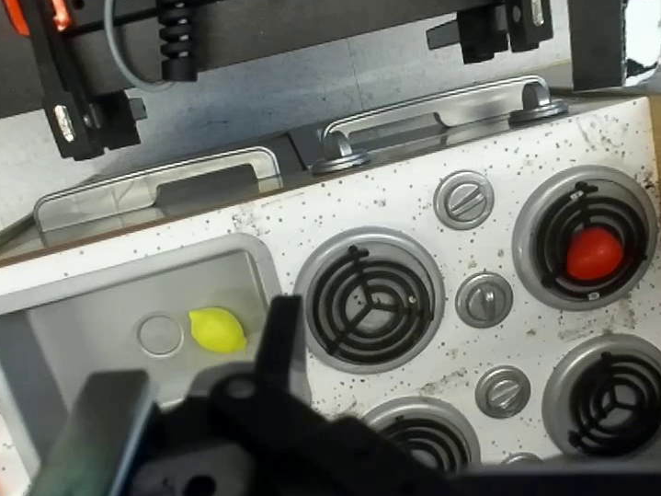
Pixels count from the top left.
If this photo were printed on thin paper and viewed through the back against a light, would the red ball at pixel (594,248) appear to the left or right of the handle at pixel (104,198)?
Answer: left
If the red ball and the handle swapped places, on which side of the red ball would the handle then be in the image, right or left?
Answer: right
